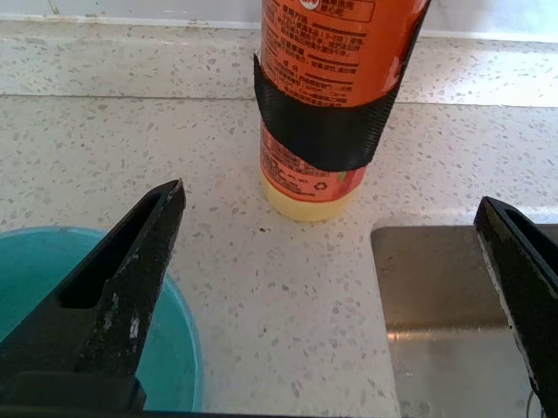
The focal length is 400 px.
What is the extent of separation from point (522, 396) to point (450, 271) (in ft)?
0.55

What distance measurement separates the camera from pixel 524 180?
0.25 m

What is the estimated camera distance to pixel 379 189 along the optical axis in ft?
0.78

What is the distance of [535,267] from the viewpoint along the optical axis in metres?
0.09

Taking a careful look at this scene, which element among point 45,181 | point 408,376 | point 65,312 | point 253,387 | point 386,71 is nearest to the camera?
point 65,312

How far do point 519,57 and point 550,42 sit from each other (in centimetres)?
2.4

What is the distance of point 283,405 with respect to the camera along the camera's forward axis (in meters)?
0.17

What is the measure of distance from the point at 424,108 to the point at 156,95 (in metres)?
0.18

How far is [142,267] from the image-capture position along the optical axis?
0.09 metres

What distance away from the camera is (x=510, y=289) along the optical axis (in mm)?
96

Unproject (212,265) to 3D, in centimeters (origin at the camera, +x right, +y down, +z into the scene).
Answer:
(-3.4, 2.9, 20.5)

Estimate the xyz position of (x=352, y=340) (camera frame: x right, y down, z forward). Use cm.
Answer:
(3.5, 6.2, 18.6)

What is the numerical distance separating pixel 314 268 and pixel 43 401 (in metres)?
0.16

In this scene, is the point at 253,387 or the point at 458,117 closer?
the point at 253,387

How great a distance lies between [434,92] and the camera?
0.27 metres

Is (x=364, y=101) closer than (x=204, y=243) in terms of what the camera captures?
Yes

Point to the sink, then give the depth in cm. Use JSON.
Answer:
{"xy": [451, 331], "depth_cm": 37.9}

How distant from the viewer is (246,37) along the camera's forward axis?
0.24 metres

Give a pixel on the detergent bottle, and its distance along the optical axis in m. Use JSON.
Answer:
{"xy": [329, 100], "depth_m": 0.140}
